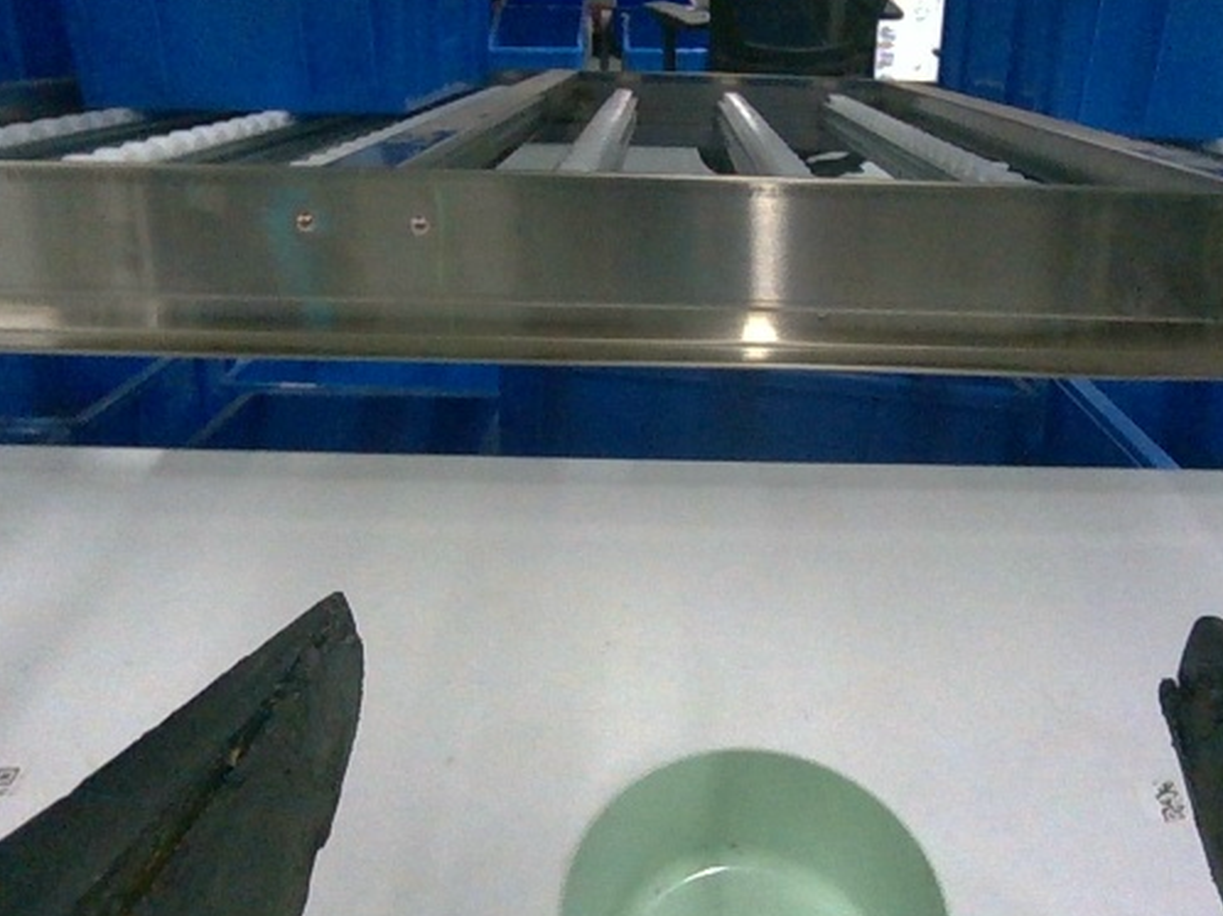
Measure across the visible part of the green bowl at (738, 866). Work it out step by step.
Physical size ≈ 11.6 cm
Opposite edges: (570, 866), (931, 866)
Size in the image = 931 - 570 = 361 px
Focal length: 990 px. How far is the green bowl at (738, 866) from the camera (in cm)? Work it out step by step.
Depth = focal length · physical size / size in the image = 990 · 11.6 / 361 = 31.8 cm
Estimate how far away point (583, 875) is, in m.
0.316
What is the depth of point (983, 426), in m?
0.918
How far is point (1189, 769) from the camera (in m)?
0.098
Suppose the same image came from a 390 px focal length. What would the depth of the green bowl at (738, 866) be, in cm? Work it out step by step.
Depth = focal length · physical size / size in the image = 390 · 11.6 / 361 = 12.5 cm
